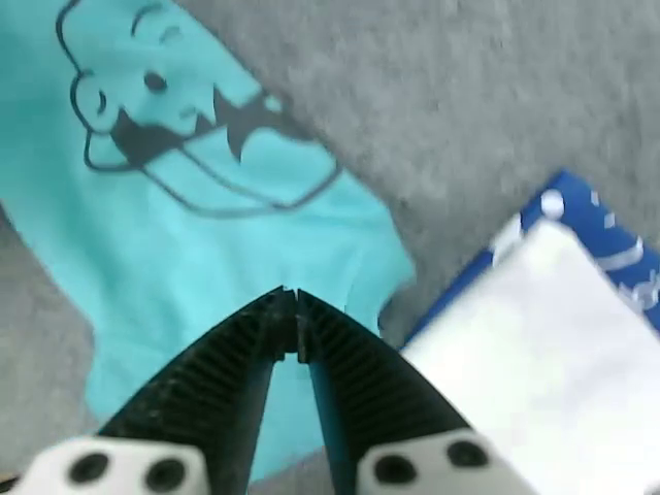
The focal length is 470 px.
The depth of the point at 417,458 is 3 in.
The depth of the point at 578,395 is 10 in.
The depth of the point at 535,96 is 9 in.
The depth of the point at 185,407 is 4 in.
